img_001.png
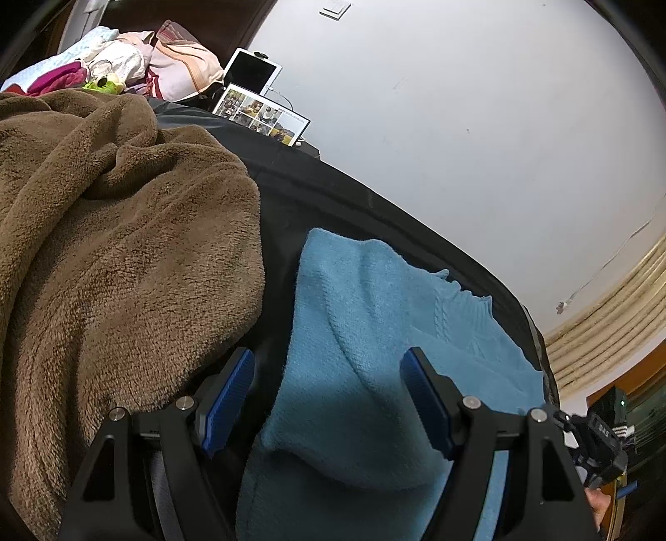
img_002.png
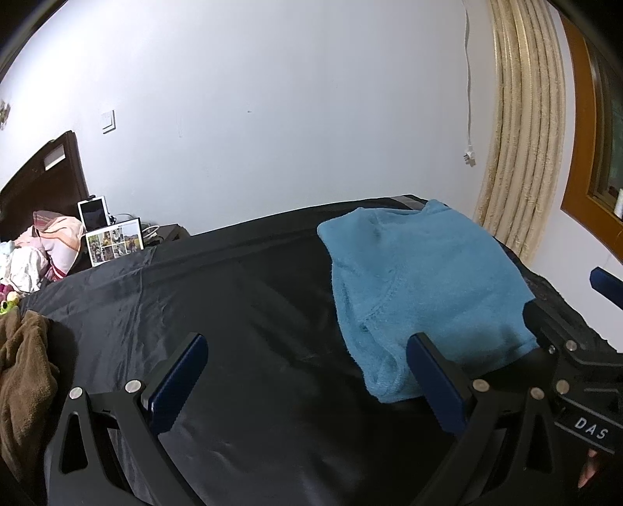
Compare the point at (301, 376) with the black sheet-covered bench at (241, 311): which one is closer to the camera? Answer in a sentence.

Between the point at (301, 376) and the black sheet-covered bench at (241, 311), the one that comes first in depth is the point at (301, 376).

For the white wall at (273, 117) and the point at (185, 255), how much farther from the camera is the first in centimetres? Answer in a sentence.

The distance from the camera to the white wall at (273, 117) exceeds that to the point at (185, 255) by 38.6 centimetres.

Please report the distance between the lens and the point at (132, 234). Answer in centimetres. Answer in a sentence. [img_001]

As far as I can tell, the point at (132, 234) is 9.0 centimetres from the camera.

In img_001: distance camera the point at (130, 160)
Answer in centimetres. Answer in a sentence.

Looking through the camera, the point at (130, 160) is about 10.4 centimetres away.

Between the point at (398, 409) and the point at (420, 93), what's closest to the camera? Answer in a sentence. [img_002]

Between the point at (398, 409) and the point at (420, 93), the one more in the foreground is the point at (398, 409).

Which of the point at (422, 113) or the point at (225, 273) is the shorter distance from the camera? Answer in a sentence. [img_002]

Depth-wise, of the point at (422, 113) and the point at (225, 273), the nearer is the point at (225, 273).

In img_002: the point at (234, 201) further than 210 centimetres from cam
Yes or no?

No.

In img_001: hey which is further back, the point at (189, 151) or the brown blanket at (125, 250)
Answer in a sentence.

Of the point at (189, 151) and the brown blanket at (125, 250), the more distant from the viewpoint is the point at (189, 151).

